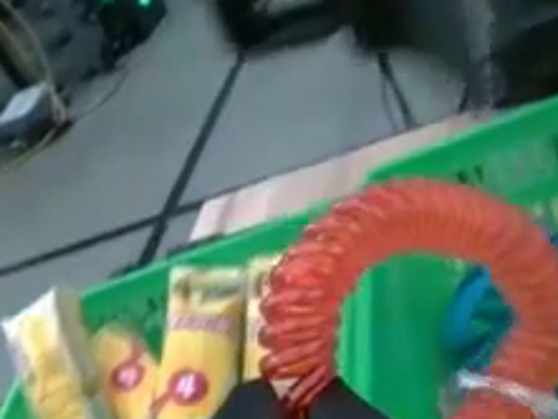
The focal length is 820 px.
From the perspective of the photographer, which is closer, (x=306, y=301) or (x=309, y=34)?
(x=306, y=301)

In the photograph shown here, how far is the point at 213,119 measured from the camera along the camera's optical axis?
3400 millimetres

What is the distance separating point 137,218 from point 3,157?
5.710 ft

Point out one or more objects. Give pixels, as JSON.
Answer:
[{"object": "orange ring", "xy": [422, 316]}]

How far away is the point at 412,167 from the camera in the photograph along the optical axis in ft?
1.037

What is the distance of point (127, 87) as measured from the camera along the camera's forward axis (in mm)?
4288

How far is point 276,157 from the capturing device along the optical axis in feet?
9.298

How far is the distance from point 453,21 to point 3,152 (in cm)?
453.2

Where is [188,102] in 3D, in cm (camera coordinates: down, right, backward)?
(-47.5, -41.6, -367.7)

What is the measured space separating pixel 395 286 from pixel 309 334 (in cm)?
18.6

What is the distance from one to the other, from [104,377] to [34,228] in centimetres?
324.2

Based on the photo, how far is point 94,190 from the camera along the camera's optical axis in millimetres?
3410

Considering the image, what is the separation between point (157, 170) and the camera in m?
3.263

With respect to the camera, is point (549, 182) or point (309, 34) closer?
point (309, 34)

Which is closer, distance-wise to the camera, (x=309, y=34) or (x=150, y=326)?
(x=309, y=34)

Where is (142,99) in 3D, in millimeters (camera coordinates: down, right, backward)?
(-536, -680, -4025)

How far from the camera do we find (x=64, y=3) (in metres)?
4.596

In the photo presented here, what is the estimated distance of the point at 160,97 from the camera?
12.898ft
